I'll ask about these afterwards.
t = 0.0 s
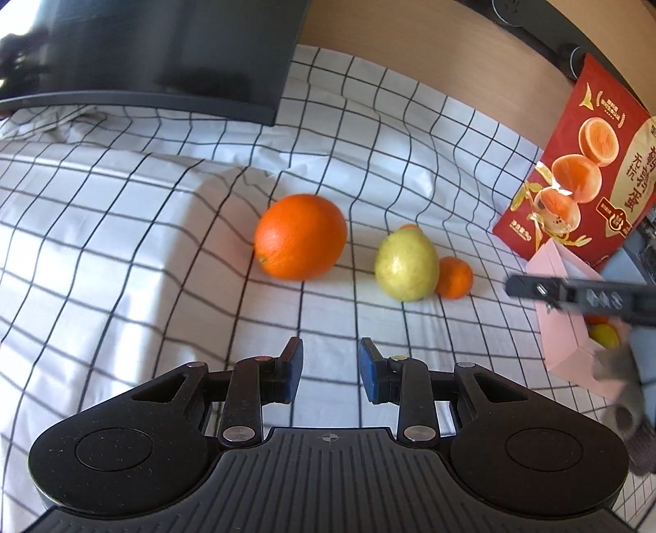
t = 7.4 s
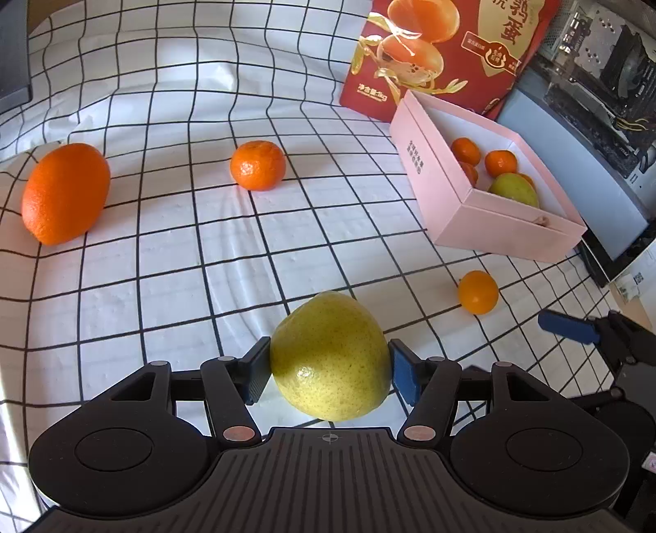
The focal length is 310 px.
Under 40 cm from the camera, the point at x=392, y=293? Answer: Yes
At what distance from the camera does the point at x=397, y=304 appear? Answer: 21.9 cm
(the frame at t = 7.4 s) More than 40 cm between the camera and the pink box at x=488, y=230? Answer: No
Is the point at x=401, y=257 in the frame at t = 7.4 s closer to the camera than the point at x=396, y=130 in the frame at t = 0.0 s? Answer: Yes
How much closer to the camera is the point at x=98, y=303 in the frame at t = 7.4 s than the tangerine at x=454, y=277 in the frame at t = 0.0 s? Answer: 12.5 cm
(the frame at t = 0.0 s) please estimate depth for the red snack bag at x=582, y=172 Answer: 31.8 cm
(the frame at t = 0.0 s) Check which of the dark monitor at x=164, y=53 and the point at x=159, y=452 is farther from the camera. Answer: The dark monitor at x=164, y=53
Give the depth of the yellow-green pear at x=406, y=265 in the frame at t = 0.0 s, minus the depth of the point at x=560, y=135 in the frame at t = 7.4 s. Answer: -8.1 cm
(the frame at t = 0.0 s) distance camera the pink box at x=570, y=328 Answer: 26.4 cm
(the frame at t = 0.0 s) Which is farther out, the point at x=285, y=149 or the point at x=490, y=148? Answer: The point at x=490, y=148
